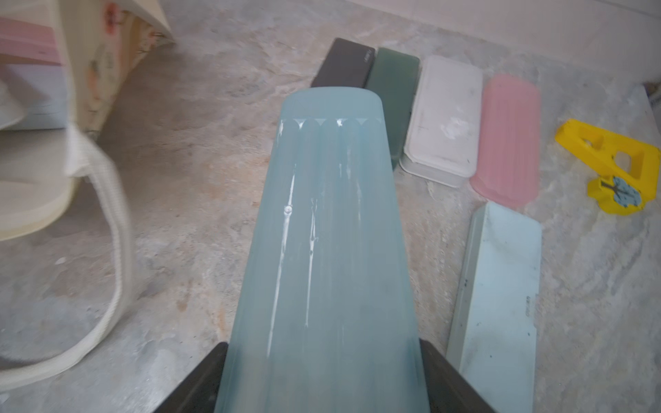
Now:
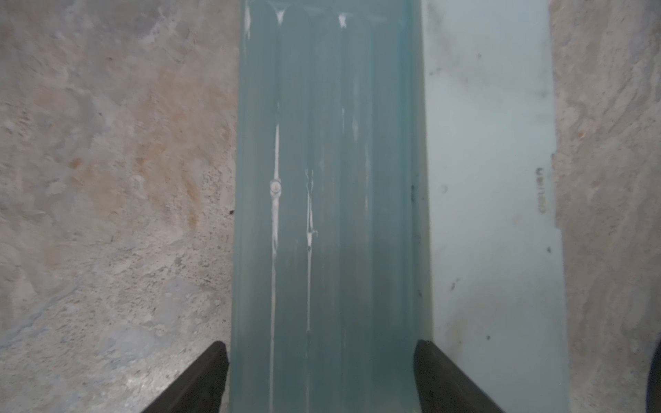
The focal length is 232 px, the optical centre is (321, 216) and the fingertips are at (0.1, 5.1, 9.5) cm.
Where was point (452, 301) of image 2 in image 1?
[476, 330]
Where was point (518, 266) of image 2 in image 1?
[511, 333]
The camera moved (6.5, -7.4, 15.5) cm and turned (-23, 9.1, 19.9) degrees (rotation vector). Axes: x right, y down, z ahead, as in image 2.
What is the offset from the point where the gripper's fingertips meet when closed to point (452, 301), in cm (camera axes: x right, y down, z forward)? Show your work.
In image 1: (476, 330)
Lens distortion: small, but non-square pixels can throw off triangulation
Depth ≈ 10.0 cm
Right of the camera ≈ 5.7 cm
Down from the camera ≈ 3.4 cm
From the fingertips = (right, down, depth) − fingertips = (5.7, 3.4, 10.0) − (0.1, 5.1, 9.5) = (5.6, -1.7, 0.5) cm
If I closed now, would that point be between the fingertips? no
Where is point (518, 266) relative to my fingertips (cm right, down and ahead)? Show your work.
In image 1: (511, 333)
Lens distortion: small, but non-square pixels can throw off triangulation
Depth ≈ 10.4 cm
Right of the camera ≈ 8.9 cm
Down from the camera ≈ 2.1 cm
From the fingertips = (right, down, depth) − fingertips = (8.9, 2.1, 10.4) − (0.1, 5.1, 9.5) = (8.8, -3.0, 0.9) cm
If I closed now, would that point be between the fingertips? no
